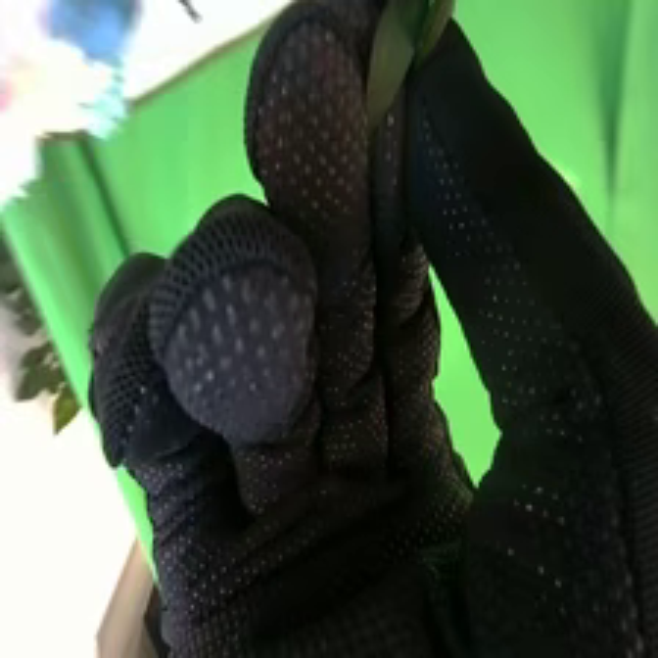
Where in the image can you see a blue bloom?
[92, 27]

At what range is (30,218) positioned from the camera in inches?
34.02
